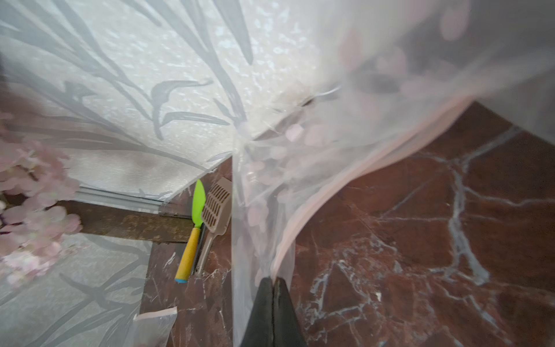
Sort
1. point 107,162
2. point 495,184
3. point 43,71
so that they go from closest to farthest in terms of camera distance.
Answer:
point 495,184 → point 43,71 → point 107,162

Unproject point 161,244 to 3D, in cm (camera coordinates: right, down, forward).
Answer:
(-35.6, 21.1, 63.4)

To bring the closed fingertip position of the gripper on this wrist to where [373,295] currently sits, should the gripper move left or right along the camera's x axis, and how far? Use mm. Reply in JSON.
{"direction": "right", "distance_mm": 91}

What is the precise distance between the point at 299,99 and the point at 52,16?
0.318 metres

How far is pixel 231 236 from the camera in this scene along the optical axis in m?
0.353

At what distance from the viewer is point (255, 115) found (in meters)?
0.363

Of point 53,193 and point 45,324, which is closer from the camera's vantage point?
point 53,193

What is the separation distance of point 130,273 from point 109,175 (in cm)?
35.1

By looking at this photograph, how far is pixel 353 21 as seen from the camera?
226 millimetres

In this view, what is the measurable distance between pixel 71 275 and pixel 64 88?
0.586m

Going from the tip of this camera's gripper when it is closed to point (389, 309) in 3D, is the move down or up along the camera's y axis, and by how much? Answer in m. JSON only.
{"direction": "down", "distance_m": 0.055}

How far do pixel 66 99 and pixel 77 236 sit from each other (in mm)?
516

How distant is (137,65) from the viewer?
28.2 cm

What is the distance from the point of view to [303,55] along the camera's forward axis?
26.5cm

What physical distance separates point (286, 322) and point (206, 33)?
0.955 ft

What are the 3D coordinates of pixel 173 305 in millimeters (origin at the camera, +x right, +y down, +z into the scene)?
(-232, 290, 464)

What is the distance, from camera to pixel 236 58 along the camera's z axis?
0.273 m

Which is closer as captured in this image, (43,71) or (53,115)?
(43,71)

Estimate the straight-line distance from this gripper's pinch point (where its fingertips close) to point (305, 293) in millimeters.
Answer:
153

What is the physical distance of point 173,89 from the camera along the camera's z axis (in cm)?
31.9

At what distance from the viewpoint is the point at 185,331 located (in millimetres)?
395

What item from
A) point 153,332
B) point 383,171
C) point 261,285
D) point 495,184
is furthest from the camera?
point 153,332

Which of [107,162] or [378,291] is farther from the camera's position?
[107,162]

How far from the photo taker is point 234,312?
11.88 inches

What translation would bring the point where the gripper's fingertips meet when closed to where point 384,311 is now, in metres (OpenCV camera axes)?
(0.097, 0.058, 0.070)

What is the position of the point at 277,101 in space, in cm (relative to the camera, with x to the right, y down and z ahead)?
(1.1, -11.5, 33.0)

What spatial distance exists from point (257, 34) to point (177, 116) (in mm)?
219
